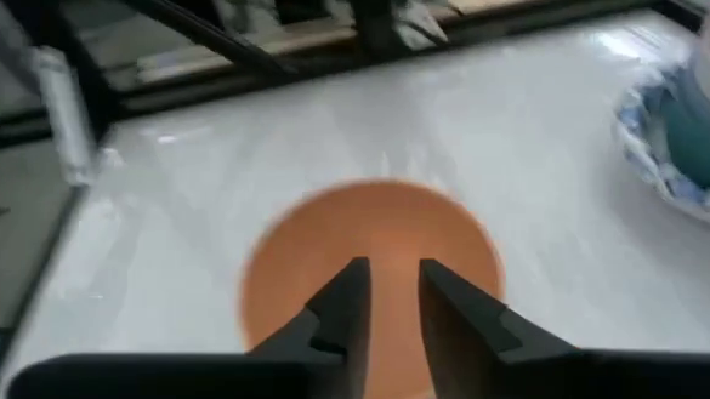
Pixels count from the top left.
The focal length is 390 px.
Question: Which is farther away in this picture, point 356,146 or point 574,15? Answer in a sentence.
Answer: The farther one is point 574,15.

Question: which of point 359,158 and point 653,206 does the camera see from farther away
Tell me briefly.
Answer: Probably point 359,158.

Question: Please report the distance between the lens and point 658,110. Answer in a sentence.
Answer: It's 31.1 centimeters away.

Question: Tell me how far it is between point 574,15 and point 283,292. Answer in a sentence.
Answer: It comes to 52.0 centimeters.

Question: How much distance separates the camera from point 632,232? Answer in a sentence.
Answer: The depth is 30.1 centimeters.

